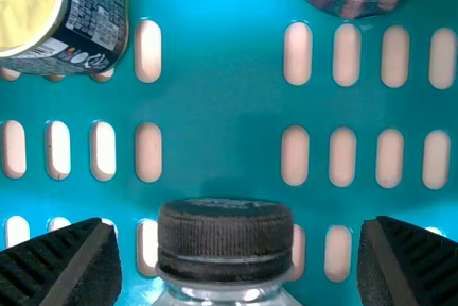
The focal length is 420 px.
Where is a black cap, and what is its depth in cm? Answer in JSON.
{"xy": [214, 238], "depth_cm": 10.6}
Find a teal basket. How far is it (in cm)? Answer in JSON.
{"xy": [221, 103], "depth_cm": 15.9}
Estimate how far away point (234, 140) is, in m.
0.160
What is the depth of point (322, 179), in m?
0.161
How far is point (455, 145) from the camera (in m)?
0.156
